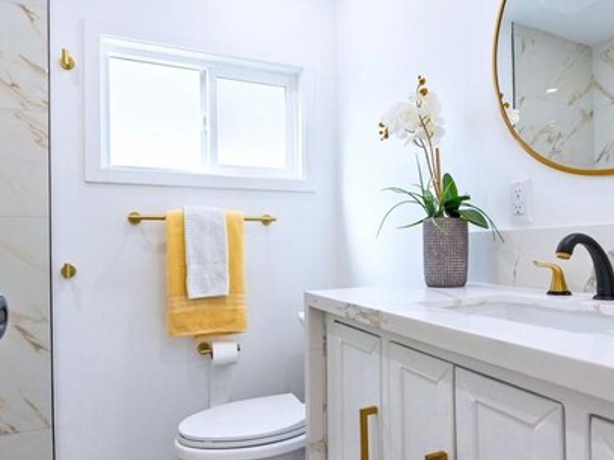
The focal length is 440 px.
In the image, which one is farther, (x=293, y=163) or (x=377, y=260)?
(x=293, y=163)

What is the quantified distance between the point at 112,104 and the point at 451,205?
59.5 inches

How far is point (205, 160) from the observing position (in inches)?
81.3

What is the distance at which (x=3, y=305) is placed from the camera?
523mm

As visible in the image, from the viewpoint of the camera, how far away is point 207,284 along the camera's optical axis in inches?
71.6

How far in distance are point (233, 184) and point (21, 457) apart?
118 cm

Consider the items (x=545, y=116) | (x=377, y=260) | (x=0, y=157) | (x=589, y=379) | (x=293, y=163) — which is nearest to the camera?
(x=589, y=379)

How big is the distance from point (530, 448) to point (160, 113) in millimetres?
1949

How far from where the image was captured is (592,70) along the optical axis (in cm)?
93

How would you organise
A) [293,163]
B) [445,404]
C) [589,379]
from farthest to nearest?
[293,163] > [445,404] > [589,379]

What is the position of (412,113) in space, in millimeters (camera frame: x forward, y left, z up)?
(1201, -298, 323)

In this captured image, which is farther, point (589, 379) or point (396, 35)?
point (396, 35)

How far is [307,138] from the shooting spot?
2.14 m

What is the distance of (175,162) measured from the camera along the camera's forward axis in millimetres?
2041

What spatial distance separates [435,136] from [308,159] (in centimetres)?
98

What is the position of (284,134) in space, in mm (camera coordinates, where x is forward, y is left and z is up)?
(2214, 97, 466)

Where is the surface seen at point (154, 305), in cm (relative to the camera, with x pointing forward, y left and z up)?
(190, 61, -31)

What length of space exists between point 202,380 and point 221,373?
0.09 m

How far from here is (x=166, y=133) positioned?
6.70ft

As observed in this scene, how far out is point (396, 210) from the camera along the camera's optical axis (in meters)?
1.66

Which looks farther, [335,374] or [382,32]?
[382,32]

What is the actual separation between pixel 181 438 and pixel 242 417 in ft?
0.67

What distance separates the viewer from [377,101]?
1806 mm
